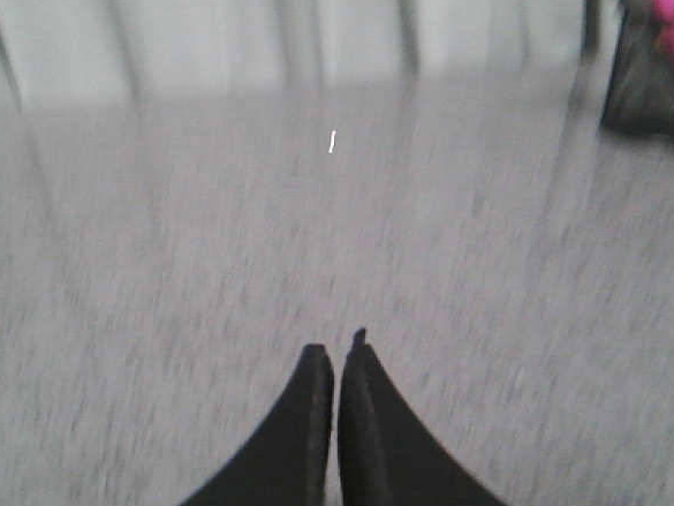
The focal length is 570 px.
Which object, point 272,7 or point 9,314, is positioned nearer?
point 9,314

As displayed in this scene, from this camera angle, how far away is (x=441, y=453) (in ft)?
0.255

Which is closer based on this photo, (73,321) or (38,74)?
(73,321)

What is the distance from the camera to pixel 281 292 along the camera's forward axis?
0.843 ft

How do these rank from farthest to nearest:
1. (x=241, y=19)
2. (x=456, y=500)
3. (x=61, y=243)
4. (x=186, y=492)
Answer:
1. (x=241, y=19)
2. (x=61, y=243)
3. (x=186, y=492)
4. (x=456, y=500)

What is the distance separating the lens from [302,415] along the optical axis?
8.5cm

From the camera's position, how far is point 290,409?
8.7cm

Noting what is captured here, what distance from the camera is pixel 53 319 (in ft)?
0.803

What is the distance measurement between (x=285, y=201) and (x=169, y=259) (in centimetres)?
8.2

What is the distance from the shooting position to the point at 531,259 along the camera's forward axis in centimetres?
27.6

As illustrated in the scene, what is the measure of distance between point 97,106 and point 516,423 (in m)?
0.462

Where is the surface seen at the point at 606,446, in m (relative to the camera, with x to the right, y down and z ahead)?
(0.084, 0.060, 0.182)

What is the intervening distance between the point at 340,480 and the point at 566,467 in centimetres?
9.8

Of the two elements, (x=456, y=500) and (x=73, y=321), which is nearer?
(x=456, y=500)

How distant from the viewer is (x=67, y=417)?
0.199 m

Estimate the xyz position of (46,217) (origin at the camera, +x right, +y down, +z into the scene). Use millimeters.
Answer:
(-166, -21, 327)

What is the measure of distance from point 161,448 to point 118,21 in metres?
0.471

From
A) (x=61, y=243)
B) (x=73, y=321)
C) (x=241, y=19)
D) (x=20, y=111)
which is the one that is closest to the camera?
(x=73, y=321)

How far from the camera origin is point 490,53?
63.1cm

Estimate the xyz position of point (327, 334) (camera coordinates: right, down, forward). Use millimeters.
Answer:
(-4, 33, 231)

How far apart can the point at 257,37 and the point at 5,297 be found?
38.1 cm

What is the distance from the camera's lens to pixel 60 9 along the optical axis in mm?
497

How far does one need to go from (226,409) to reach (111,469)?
39mm
